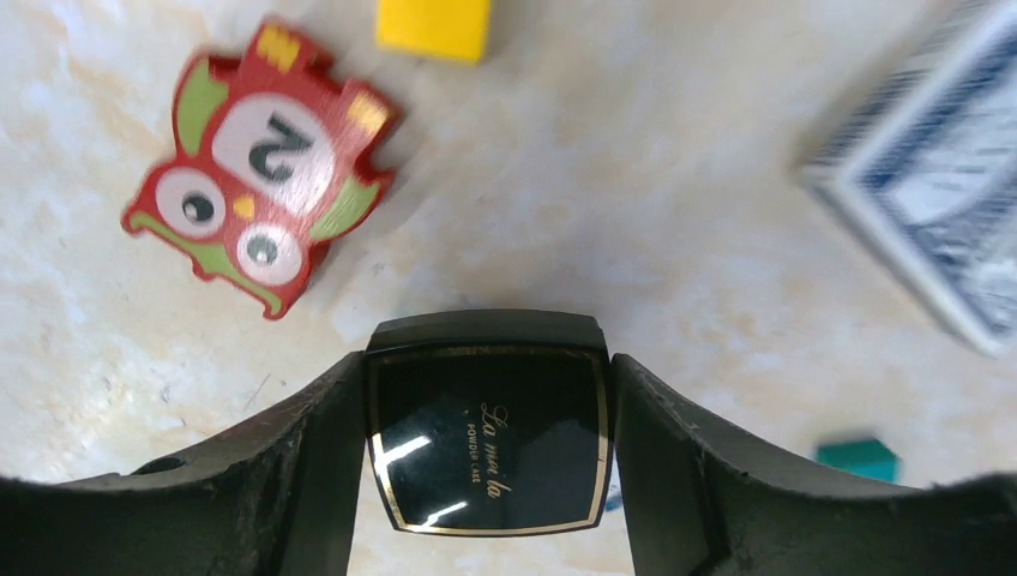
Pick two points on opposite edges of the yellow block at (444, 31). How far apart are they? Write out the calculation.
Actual span ≈ 2.5 cm
Opposite edges: (377, 31), (486, 31)
Span in the image = 486 - 377 = 109 px
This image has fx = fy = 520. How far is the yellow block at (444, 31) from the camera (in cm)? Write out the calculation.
Depth = focal length · actual span / span in the image = 520 · 2.5 / 109 = 11.9 cm
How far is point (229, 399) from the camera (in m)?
0.178
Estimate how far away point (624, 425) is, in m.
0.127
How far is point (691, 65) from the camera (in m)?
0.146
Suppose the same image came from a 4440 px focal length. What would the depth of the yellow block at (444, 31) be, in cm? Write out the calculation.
Depth = focal length · actual span / span in the image = 4440 · 2.5 / 109 = 101.8 cm
